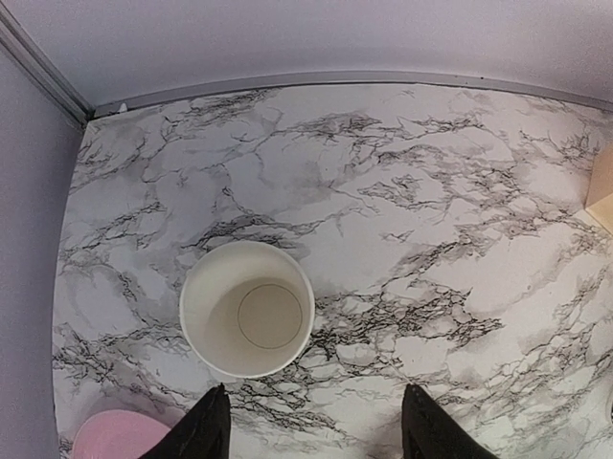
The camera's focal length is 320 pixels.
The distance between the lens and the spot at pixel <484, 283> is 31.5 cm.
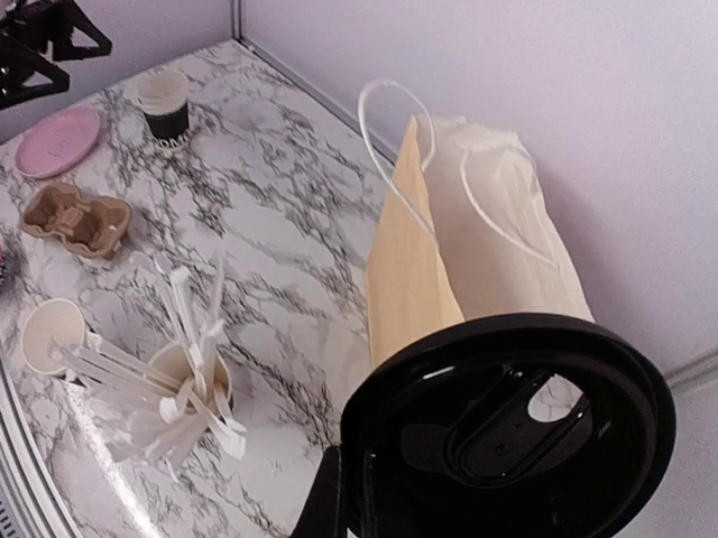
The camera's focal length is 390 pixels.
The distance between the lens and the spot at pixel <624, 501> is 7.7 cm.
